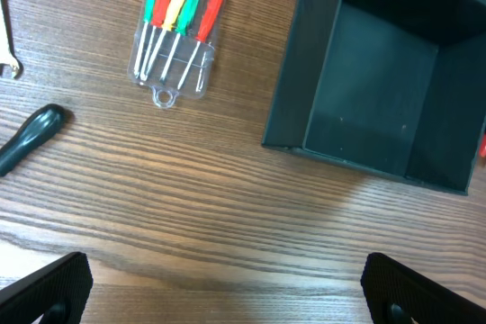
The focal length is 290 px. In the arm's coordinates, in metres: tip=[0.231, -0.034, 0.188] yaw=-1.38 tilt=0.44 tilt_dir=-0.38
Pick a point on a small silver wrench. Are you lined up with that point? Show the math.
Small silver wrench: at (4, 58)
Going straight down, the gripper lands at: (177, 177)
Error right in the picture ~ -0.143 m
Error up in the picture ~ 0.105 m
Picture right, in the arm's axes = (cos(yaw), sin(yaw)) = (cos(-1.38), sin(-1.38)) = (0.190, -0.982)
Picture up, in the arm's axes = (-sin(yaw), cos(yaw)) = (0.982, 0.190)
Move = error right * picture right + error up * picture up = -0.143 * (0.190, -0.982) + 0.105 * (0.982, 0.190) = (0.076, 0.160) m
Target = tip + move = (0.231, -0.034) + (0.076, 0.160) = (0.307, 0.126) m
Length of the move = sqrt(0.076**2 + 0.160**2) = 0.177 m
Lined up (within 0.02 m)? 0.177 >= 0.02, so no
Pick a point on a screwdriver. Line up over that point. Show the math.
Screwdriver: at (43, 124)
Going straight down, the gripper lands at: (177, 177)
Error right in the picture ~ -0.111 m
Error up in the picture ~ 0.050 m
Picture right, in the arm's axes = (cos(yaw), sin(yaw)) = (cos(-1.38), sin(-1.38)) = (0.190, -0.982)
Picture up, in the arm's axes = (-sin(yaw), cos(yaw)) = (0.982, 0.190)
Move = error right * picture right + error up * picture up = -0.111 * (0.190, -0.982) + 0.050 * (0.982, 0.190) = (0.028, 0.119) m
Target = tip + move = (0.231, -0.034) + (0.028, 0.119) = (0.259, 0.085) m
Length of the move = sqrt(0.028**2 + 0.119**2) = 0.122 m
Lined up already (within 0.02 m)? 0.122 >= 0.02, so no
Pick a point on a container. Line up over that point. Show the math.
Container: at (391, 67)
Going straight down, the gripper lands at: (177, 177)
Error right in the picture ~ 0.251 m
Error up in the picture ~ 0.126 m
Picture right, in the arm's axes = (cos(yaw), sin(yaw)) = (cos(-1.38), sin(-1.38)) = (0.190, -0.982)
Picture up, in the arm's axes = (-sin(yaw), cos(yaw)) = (0.982, 0.190)
Move = error right * picture right + error up * picture up = 0.251 * (0.190, -0.982) + 0.126 * (0.982, 0.190) = (0.171, -0.223) m
Target = tip + move = (0.231, -0.034) + (0.171, -0.223) = (0.402, -0.257) m
Length of the move = sqrt(0.171**2 + (-0.223)**2) = 0.281 m
Lined up already (within 0.02 m)? 0.281 >= 0.02, so no
